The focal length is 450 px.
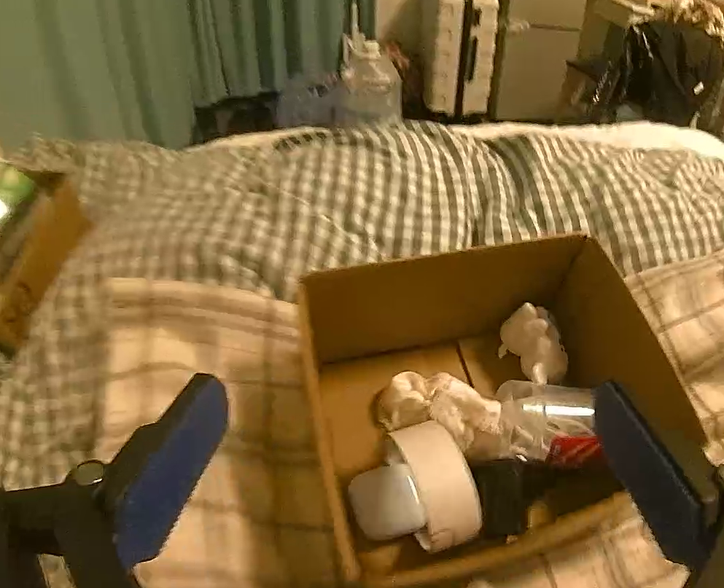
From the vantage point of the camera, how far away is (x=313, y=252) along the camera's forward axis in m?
0.377

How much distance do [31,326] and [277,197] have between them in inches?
11.48

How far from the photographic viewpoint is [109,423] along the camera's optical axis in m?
0.264

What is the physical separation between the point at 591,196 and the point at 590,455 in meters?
0.304

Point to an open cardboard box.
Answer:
[448, 292]

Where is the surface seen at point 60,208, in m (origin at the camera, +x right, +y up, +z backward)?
(-0.345, 0.086, -0.420)

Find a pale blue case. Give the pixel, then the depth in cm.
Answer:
(383,500), 23.8 cm

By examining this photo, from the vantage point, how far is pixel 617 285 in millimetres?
278

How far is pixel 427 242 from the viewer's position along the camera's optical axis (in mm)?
424

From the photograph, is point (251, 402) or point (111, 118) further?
point (111, 118)

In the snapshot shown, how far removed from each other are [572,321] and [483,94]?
1.799 m

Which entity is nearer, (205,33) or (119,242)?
(119,242)

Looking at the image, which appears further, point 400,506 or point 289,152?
point 289,152

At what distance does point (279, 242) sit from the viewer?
0.372m

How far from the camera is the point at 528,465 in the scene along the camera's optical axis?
25.7 centimetres

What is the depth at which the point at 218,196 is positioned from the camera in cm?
41.1

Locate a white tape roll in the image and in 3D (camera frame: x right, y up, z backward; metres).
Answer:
(442, 473), at (0.041, -0.098, -0.225)

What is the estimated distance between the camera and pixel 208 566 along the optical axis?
20.7cm

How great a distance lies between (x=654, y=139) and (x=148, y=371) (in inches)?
34.41

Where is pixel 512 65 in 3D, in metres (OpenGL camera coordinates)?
(0.662, 1.022, -1.749)

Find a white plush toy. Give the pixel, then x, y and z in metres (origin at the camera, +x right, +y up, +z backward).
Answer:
(534,339), at (0.129, -0.037, -0.322)
